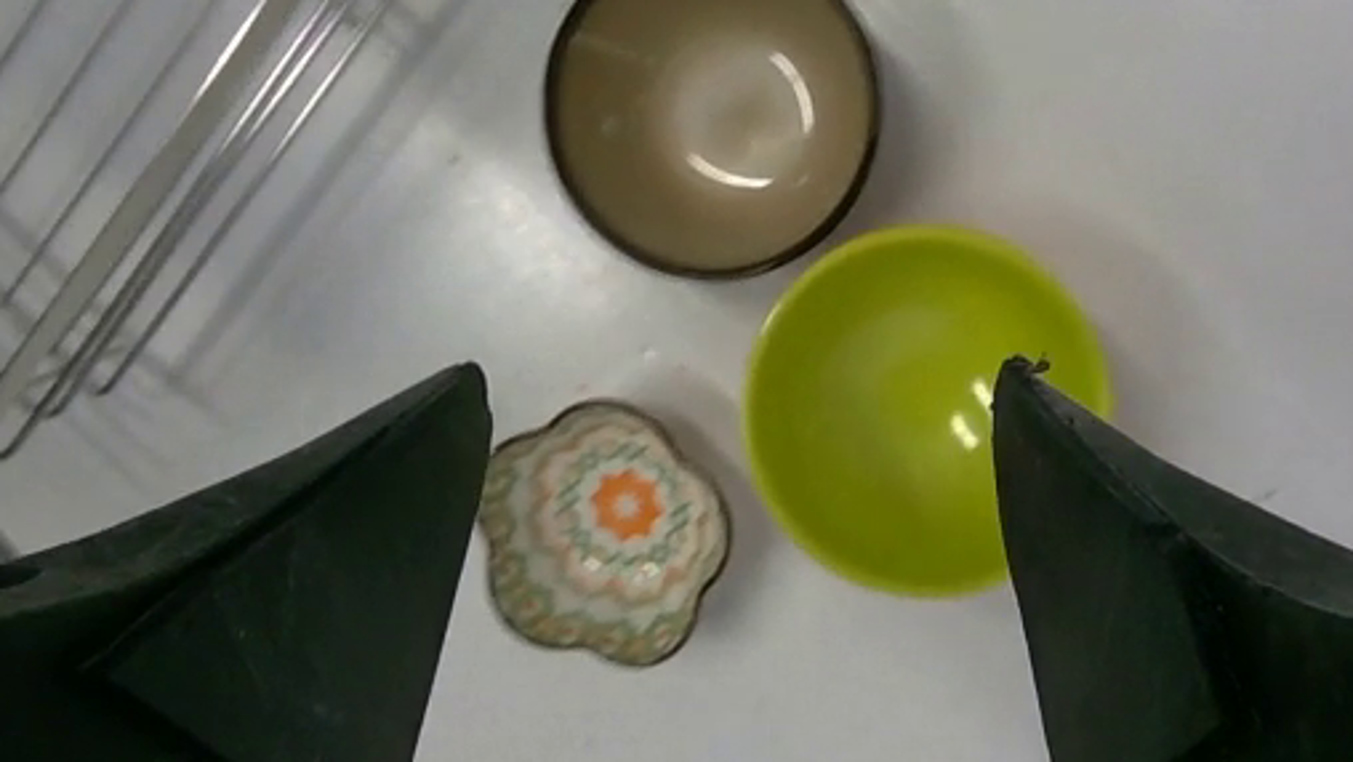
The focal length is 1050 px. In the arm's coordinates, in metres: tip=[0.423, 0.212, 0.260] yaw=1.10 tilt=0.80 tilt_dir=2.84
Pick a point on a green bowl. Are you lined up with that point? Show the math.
Green bowl: pixel (877, 353)
Going straight down, the gripper lands at: (858, 275)
Error right in the image ≈ 0.004 m
Error up in the image ≈ -0.027 m
Image right, in the arm's axes = (cos(yaw), sin(yaw)) = (cos(1.10), sin(1.10)) = (0.454, 0.891)
Image up, in the arm's axes = (-sin(yaw), cos(yaw)) = (-0.891, 0.454)
Move = error right · image right + error up · image up = 0.004 · (0.454, 0.891) + (-0.027) · (-0.891, 0.454) = (0.026, -0.009) m
Target = tip + move = (0.423, 0.212) + (0.026, -0.009) = (0.449, 0.203) m
Distance to move = √(0.026² + (-0.009)²) = 0.028 m
Lined up (within 0.02 m)? 0.028 ≥ 0.02, so no
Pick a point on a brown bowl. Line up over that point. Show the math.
Brown bowl: pixel (712, 94)
Going straight down, the gripper lands at: (858, 275)
Error right in the image ≈ -0.061 m
Error up in the image ≈ 0.060 m
Image right, in the arm's axes = (cos(yaw), sin(yaw)) = (cos(1.10), sin(1.10)) = (0.454, 0.891)
Image up, in the arm's axes = (-sin(yaw), cos(yaw)) = (-0.891, 0.454)
Move = error right · image right + error up · image up = -0.061 · (0.454, 0.891) + 0.060 · (-0.891, 0.454) = (-0.081, -0.027) m
Target = tip + move = (0.423, 0.212) + (-0.081, -0.027) = (0.342, 0.185) m
Distance to move = √((-0.081)² + (-0.027)²) = 0.085 m
Lined up already (within 0.02 m)? 0.085 ≥ 0.02, so no
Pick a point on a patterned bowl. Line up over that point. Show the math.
Patterned bowl: pixel (605, 526)
Going straight down, the gripper lands at: (858, 275)
Error right in the image ≈ -0.106 m
Error up in the image ≈ -0.108 m
Image right, in the arm's axes = (cos(yaw), sin(yaw)) = (cos(1.10), sin(1.10)) = (0.454, 0.891)
Image up, in the arm's axes = (-sin(yaw), cos(yaw)) = (-0.891, 0.454)
Move = error right · image right + error up · image up = -0.106 · (0.454, 0.891) + (-0.108) · (-0.891, 0.454) = (0.048, -0.143) m
Target = tip + move = (0.423, 0.212) + (0.048, -0.143) = (0.471, 0.069) m
Distance to move = √(0.048² + (-0.143)²) = 0.151 m
Lined up already (within 0.02 m)? 0.151 ≥ 0.02, so no
